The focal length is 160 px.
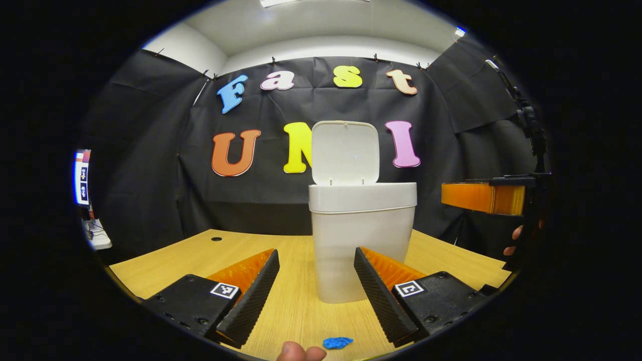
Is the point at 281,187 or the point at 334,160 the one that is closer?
the point at 334,160

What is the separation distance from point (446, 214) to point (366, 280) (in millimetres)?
888

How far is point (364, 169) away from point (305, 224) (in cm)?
45.8

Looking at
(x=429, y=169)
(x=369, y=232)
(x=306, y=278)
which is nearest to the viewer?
(x=369, y=232)

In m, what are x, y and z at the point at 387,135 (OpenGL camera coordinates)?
(0.363, 0.287, -0.756)

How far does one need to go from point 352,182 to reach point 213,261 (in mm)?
537

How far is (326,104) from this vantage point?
78.9 cm

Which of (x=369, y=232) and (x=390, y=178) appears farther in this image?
(x=390, y=178)

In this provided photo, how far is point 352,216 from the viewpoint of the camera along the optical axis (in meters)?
0.230

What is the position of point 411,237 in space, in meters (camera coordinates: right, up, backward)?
(0.408, -0.272, -0.590)

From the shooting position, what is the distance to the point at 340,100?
0.789 meters

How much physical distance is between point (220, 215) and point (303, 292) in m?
0.645

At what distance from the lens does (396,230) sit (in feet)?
0.780

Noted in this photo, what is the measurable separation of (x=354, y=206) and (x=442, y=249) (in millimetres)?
515

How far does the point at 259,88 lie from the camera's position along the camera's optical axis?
30.46 inches

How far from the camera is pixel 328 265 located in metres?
0.239

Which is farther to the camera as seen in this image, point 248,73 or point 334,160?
point 248,73

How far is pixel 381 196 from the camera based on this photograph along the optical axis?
0.751ft

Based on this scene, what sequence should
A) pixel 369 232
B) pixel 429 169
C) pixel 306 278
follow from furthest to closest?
1. pixel 429 169
2. pixel 306 278
3. pixel 369 232

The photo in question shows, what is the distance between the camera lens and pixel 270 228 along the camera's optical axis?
2.401 ft

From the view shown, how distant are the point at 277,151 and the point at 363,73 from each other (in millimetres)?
811

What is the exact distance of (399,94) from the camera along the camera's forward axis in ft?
2.427

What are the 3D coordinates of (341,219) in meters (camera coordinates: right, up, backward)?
(0.033, -0.060, -0.230)
